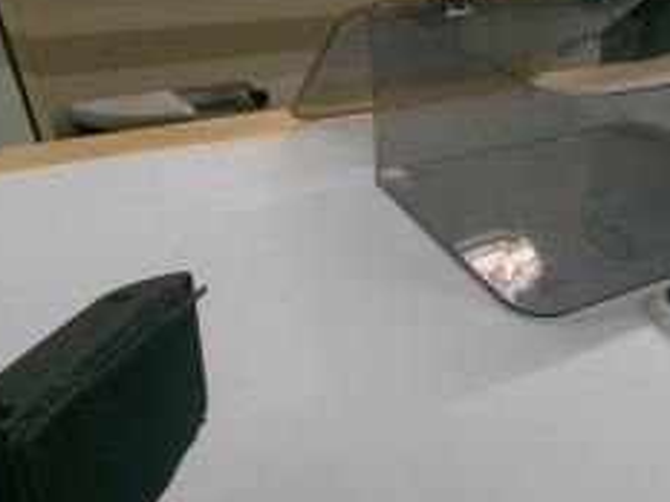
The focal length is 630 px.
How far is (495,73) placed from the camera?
0.225 metres

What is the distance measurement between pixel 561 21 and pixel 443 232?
183mm

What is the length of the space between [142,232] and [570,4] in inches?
11.28

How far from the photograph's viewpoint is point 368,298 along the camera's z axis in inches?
10.74

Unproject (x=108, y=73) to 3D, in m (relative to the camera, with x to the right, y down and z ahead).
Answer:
(-0.463, -0.369, 1.381)

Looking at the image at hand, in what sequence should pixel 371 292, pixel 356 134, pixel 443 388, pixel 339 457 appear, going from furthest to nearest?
pixel 356 134 > pixel 371 292 > pixel 443 388 > pixel 339 457

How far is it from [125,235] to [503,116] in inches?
7.80

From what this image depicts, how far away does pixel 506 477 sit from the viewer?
0.620ft

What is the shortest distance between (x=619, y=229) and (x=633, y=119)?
1.91 inches

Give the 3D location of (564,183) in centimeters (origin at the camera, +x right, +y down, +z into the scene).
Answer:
(8.3, -2.5, 21.7)

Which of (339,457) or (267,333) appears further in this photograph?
(267,333)

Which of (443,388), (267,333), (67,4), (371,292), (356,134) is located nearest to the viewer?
(443,388)

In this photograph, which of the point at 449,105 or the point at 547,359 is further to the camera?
the point at 449,105

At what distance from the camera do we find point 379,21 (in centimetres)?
30.7

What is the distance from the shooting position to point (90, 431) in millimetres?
72

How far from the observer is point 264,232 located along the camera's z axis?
325 mm

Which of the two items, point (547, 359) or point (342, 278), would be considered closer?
point (547, 359)

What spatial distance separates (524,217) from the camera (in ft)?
0.754

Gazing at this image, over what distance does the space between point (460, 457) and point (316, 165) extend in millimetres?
233

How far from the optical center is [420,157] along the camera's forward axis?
302 mm

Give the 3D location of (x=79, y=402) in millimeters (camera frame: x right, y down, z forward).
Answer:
(-26, 16, 70)

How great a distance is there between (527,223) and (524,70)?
198mm

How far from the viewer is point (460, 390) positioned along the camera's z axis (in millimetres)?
222
